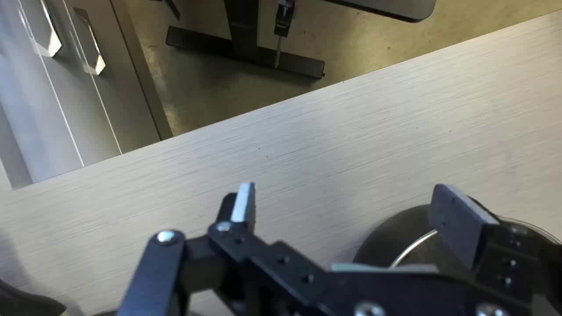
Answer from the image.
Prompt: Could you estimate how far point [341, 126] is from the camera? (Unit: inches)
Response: It's 16.6 in away.

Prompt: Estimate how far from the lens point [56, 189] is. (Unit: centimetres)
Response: It's roughly 40.5 cm from the lens.

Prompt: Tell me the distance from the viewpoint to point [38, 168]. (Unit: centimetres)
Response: It's about 58.7 cm away.

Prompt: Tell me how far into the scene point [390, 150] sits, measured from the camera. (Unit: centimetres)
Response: Approximately 42.7 cm.

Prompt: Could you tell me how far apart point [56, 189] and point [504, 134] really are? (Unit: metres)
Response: About 0.590 m, straight-line.

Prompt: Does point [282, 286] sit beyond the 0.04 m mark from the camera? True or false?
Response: true

